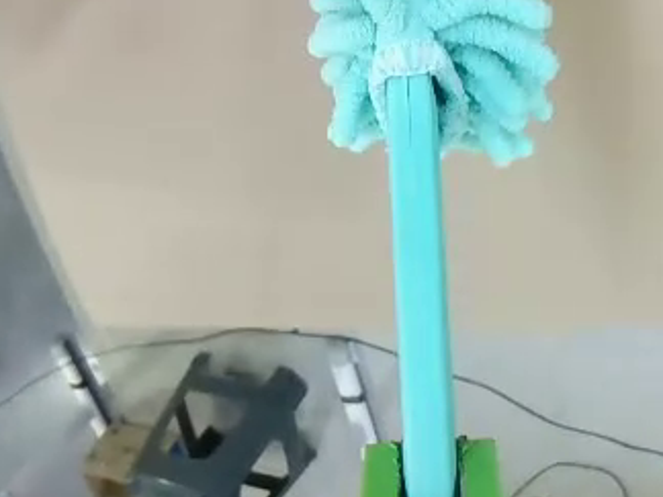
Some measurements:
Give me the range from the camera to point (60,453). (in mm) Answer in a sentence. The distance between the lens and point (60,453) is 2513 mm.
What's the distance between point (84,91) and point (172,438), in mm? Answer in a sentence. Point (84,91) and point (172,438) are 1407 mm apart.
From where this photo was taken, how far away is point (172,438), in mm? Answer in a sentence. From the lens, point (172,438) is about 1789 mm away.
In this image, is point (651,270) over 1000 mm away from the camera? No.
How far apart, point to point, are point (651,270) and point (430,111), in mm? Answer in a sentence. The actual distance between point (651,270) and point (430,111) is close to 351 mm.
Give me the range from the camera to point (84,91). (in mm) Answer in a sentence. The camera is separated from point (84,91) by 530 mm.
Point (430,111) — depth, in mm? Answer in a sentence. In this image, the depth of point (430,111) is roughly 137 mm.
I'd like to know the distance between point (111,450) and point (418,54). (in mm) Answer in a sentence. Point (111,450) and point (418,54) sit about 2220 mm from each other.
